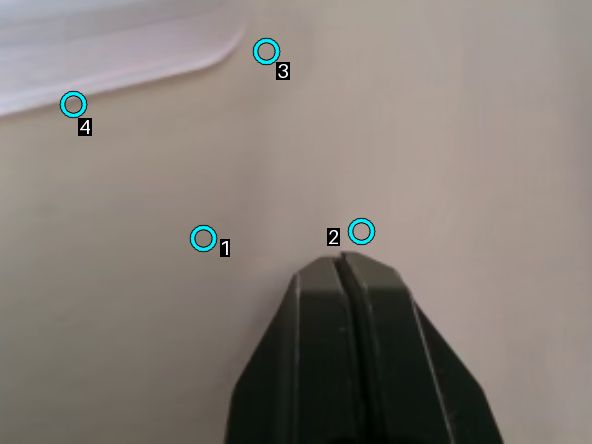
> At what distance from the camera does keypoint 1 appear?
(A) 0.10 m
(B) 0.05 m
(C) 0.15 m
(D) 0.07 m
(A) 0.10 m
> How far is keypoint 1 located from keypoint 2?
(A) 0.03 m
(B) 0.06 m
(A) 0.03 m
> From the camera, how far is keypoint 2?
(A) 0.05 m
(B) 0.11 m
(B) 0.11 m
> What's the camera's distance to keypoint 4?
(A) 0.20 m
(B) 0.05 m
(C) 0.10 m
(C) 0.10 m
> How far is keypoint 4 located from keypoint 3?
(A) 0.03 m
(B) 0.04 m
(B) 0.04 m
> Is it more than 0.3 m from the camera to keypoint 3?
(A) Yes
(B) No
(B) No
